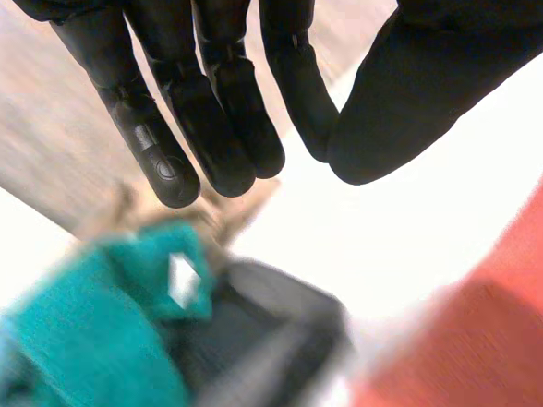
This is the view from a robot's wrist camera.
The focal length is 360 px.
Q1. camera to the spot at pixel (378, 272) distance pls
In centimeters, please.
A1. 31.2cm

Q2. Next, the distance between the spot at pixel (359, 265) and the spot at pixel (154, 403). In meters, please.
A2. 0.201m

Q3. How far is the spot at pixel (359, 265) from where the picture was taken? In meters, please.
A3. 0.335m

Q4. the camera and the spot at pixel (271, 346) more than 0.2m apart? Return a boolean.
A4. true

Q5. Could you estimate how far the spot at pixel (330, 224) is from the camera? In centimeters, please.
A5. 41.4cm

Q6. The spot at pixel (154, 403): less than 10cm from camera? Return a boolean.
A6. false

